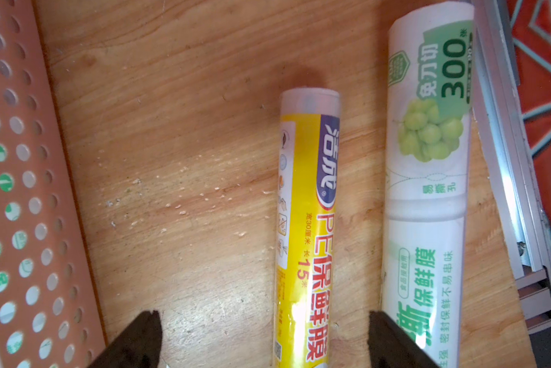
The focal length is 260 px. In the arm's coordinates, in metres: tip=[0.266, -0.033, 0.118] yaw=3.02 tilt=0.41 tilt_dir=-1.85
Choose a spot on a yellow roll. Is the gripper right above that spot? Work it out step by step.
Yellow roll: pixel (302, 234)
Spot straight below the gripper: (261, 241)
Error right in the image ≈ 0.024 m
Error up in the image ≈ 0.015 m
Image right, in the arm's axes = (cos(yaw), sin(yaw)) = (cos(3.02), sin(3.02)) = (-0.993, 0.121)
Image up, in the arm's axes = (-sin(yaw), cos(yaw)) = (-0.121, -0.993)
Move = error right × image right + error up × image up = 0.024 × (-0.993, 0.121) + 0.015 × (-0.121, -0.993) = (-0.026, -0.012) m
Goal = tip + move = (0.266, -0.033) + (-0.026, -0.012) = (0.240, -0.045) m
Length of the move = √((-0.026)² + (-0.012)²) = 0.029 m
Lined up (within 0.02 m)? 0.029 ≥ 0.02, so no
